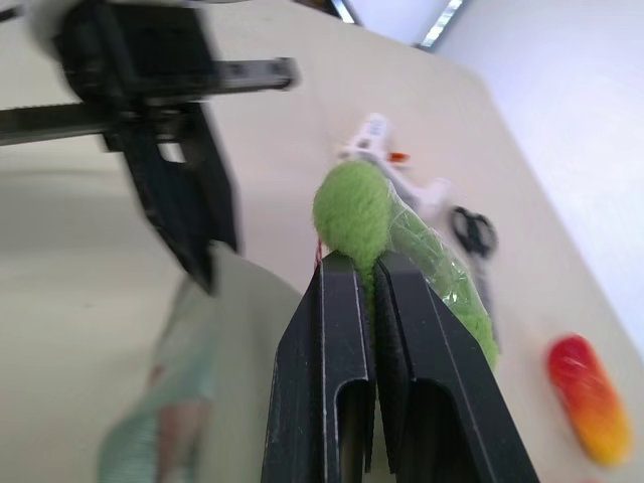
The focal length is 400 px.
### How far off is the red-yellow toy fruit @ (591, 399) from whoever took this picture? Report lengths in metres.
About 0.357 m.

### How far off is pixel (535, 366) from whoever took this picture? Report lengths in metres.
About 0.405 m.

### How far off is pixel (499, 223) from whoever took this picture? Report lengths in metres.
About 0.525 m.

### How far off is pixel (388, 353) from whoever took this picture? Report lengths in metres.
About 0.067 m.

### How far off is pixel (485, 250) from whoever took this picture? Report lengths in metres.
About 0.473 m.

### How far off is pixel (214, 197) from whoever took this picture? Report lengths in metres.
About 0.152 m.

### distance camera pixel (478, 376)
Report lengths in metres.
About 0.060 m.

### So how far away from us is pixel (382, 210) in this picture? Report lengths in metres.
About 0.096 m.

